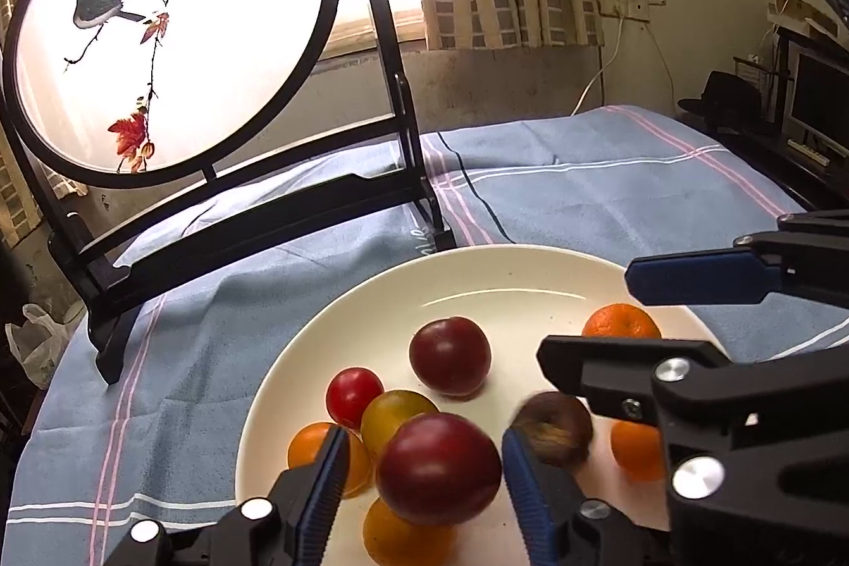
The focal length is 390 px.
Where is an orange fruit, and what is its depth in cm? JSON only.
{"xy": [403, 547], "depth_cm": 13.3}
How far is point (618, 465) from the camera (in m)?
0.15
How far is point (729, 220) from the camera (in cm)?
28.5
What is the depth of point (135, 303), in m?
0.31
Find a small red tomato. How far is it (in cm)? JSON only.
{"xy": [448, 353], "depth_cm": 18.9}
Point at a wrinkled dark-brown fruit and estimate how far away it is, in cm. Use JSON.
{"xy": [554, 421], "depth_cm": 14.0}
